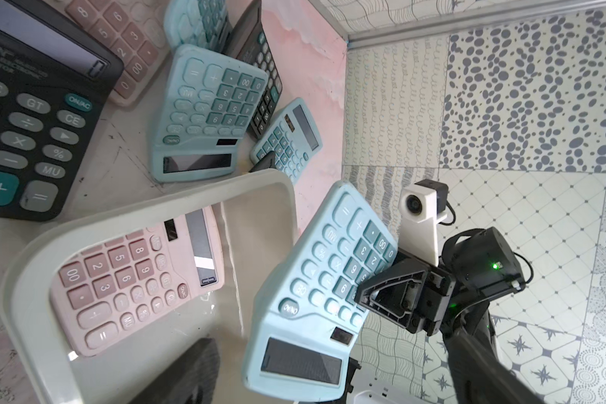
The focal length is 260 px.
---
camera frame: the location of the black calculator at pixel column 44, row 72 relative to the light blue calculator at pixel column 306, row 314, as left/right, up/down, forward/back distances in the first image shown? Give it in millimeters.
left: 196 mm, up: 170 mm, back: 2 mm

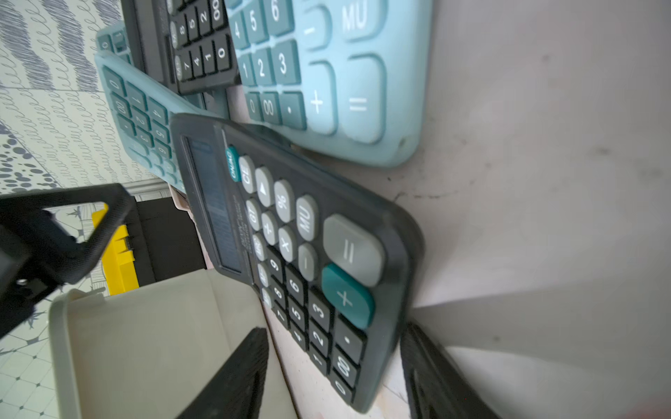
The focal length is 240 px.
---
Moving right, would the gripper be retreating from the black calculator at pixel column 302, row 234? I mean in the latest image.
yes

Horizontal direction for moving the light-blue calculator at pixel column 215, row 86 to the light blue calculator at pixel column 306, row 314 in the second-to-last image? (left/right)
right

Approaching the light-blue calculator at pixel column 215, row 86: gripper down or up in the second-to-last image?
up

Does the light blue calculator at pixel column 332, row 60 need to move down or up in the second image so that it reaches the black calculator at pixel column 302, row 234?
down

